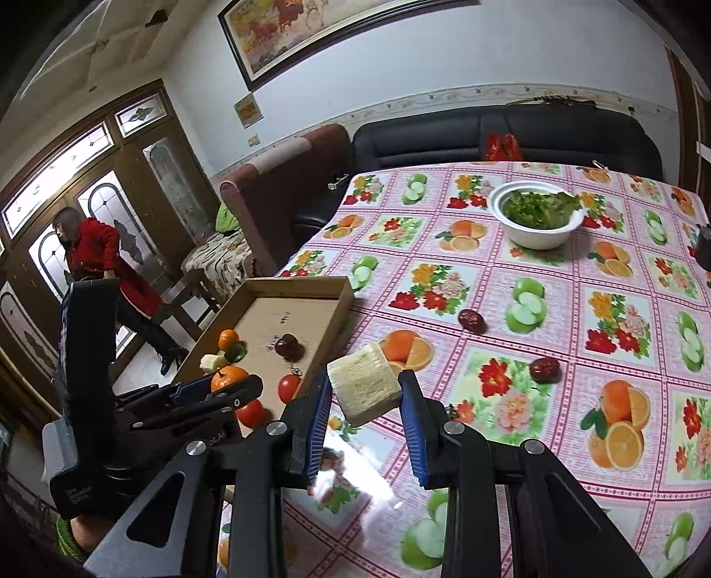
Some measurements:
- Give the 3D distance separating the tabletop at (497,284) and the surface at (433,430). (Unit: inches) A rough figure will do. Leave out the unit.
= 11
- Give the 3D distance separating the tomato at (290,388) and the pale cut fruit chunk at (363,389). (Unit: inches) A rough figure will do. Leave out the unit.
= 7
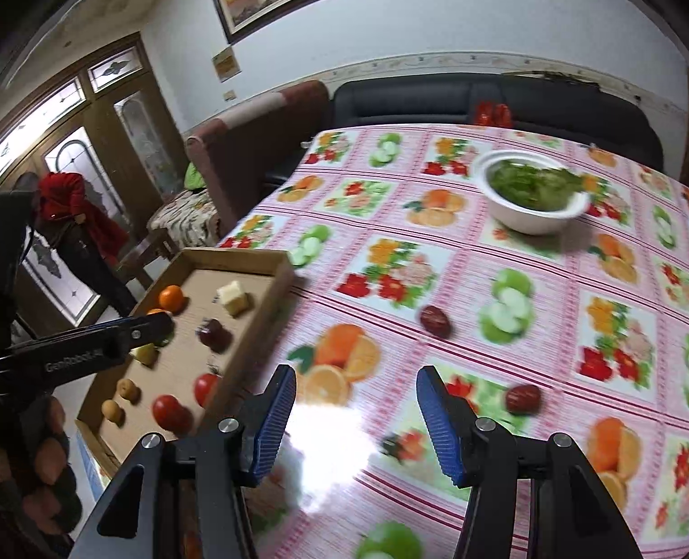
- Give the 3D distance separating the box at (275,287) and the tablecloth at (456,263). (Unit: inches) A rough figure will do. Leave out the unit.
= 7
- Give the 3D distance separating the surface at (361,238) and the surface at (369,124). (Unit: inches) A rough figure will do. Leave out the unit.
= 53
